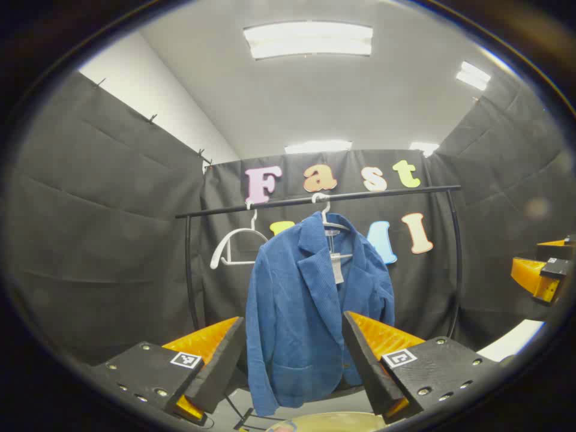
Measured from the camera, the black clothes rail at (323, 198) is 53 cm away.
In the comparison between the blue jacket at (305, 312) and the point at (160, 194), the closer to the camera is the blue jacket at (305, 312).
From the camera's viewpoint, the closer of the point at (247, 96) and the point at (384, 225) is the point at (384, 225).
From the lens, the point at (303, 326) is about 38 cm away.
Measured in 3D, the distance from the black clothes rail at (323, 198) to the blue jacket at (305, 312) is 34 cm.
Measured from the camera, the point at (276, 129) is 274 cm away.
The distance from the camera to the point at (203, 254) comes out to 119 cm.
